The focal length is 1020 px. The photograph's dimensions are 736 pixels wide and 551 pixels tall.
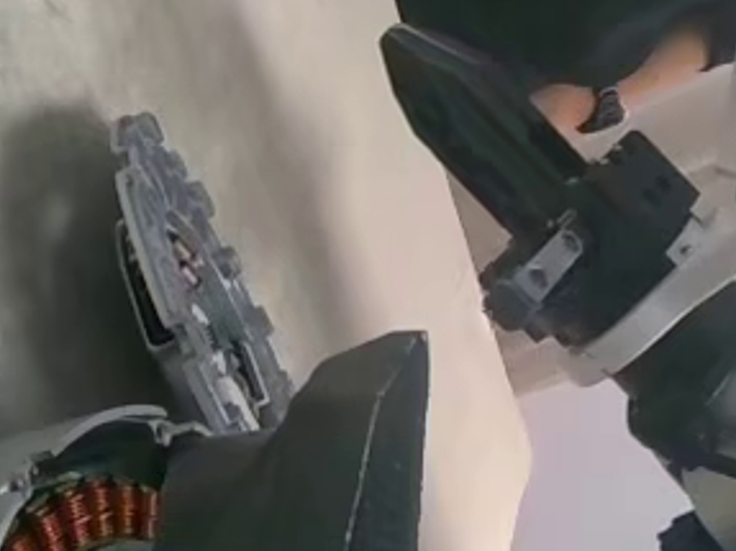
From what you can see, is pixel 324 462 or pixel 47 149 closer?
pixel 324 462

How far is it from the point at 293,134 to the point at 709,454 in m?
0.18

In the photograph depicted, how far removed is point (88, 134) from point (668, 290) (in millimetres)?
148

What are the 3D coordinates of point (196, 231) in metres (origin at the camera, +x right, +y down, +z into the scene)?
(-0.034, -0.009, 0.209)

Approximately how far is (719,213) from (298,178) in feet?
0.52

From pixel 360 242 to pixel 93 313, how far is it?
8.59 inches

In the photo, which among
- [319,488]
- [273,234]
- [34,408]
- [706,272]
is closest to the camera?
[319,488]

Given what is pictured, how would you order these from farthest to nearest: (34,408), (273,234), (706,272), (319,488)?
(273,234) > (706,272) > (34,408) > (319,488)

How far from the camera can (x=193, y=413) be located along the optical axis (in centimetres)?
19.7

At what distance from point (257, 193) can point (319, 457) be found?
25.2 cm

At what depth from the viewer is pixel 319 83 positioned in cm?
42.1

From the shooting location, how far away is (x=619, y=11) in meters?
0.84

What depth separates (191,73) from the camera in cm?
29.5

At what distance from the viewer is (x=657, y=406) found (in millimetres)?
288

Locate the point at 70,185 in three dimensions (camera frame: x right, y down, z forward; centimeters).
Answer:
(-6.0, -1.8, 21.4)

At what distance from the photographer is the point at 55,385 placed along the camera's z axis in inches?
7.46

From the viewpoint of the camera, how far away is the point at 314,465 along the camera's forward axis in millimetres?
72

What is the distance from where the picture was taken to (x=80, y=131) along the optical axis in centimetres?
22.4

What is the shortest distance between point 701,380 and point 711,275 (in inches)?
1.49

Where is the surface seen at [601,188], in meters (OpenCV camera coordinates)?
(0.063, -0.024, 0.268)

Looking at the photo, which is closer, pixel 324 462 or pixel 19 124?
pixel 324 462

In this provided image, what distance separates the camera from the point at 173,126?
0.896ft
